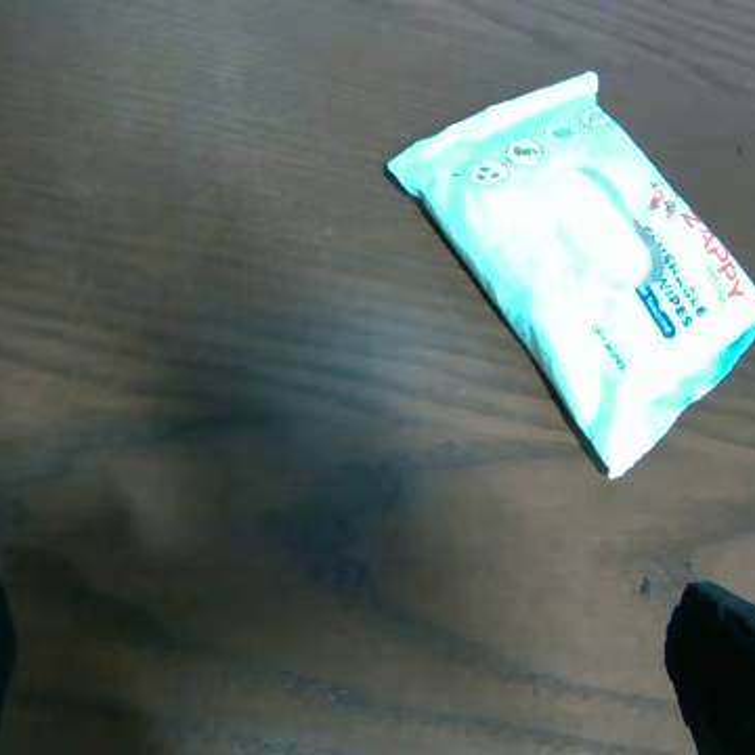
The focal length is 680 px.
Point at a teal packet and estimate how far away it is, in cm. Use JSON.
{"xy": [628, 296], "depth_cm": 20.4}
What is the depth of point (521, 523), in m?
0.205
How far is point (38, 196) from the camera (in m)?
0.209
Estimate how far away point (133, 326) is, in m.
0.200
